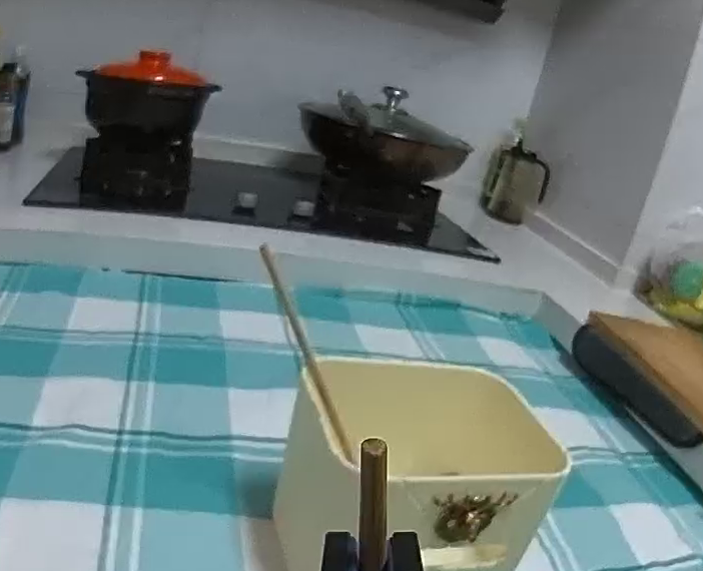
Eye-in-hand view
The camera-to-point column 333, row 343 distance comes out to 0.72 m.
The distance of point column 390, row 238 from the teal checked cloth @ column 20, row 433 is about 0.66 m.
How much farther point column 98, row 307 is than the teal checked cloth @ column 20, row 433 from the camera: 0.22 m.
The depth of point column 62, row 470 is 0.42 m.
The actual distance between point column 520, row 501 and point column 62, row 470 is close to 0.33 m.
